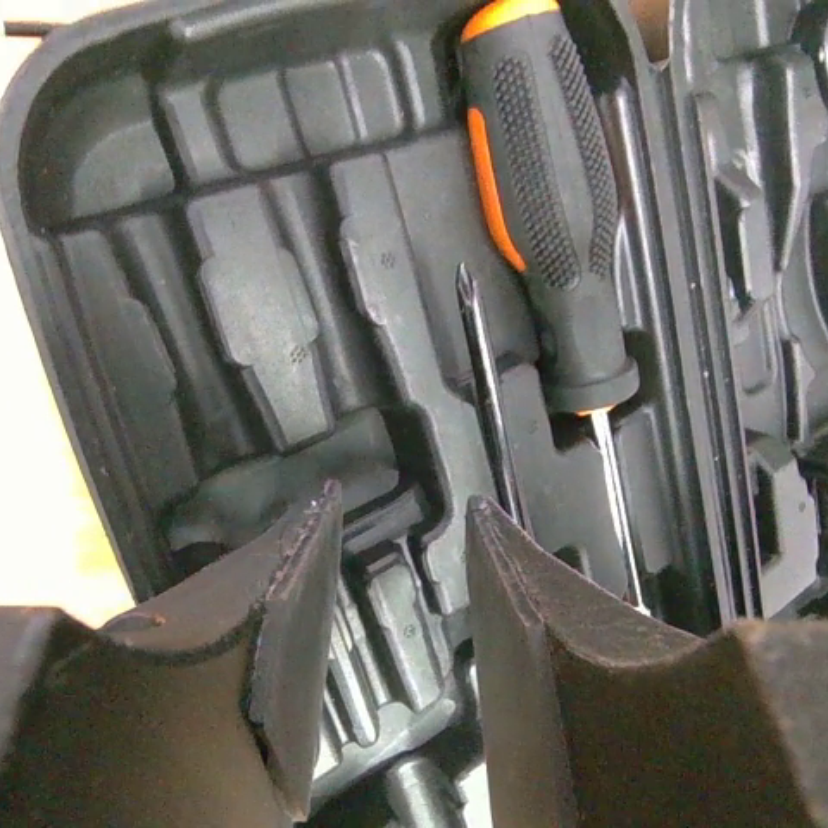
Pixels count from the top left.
**Question:** Where, right or left, would the thin steel shaft at (602, 426) be in a left-right mirrored copy of the picture?
**Answer:** left

**Question:** Coming at the thin steel shaft at (602, 426) from the side opposite the gripper: is that from the right or left in the image?
**Answer:** right

